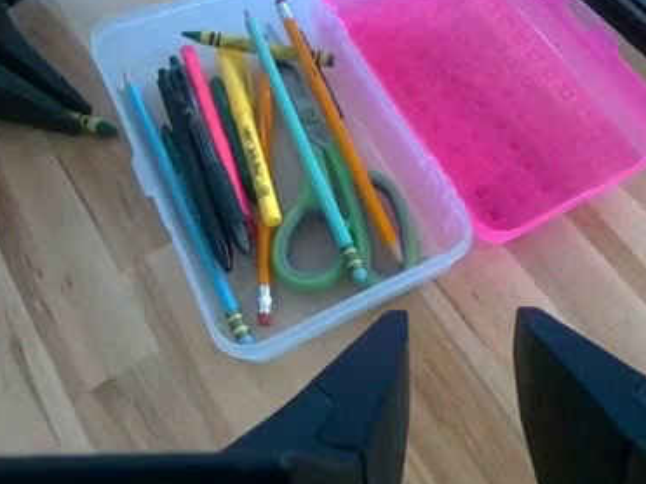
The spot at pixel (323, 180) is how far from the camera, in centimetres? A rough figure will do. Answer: 31 cm.
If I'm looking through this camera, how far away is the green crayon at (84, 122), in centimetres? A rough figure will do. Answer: 34 cm.
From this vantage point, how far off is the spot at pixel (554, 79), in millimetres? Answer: 353 mm.
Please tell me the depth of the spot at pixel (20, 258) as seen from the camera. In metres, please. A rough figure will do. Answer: 0.30 m.
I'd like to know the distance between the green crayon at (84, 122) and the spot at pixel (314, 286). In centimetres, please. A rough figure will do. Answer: 16 cm.
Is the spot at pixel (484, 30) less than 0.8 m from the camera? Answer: Yes.
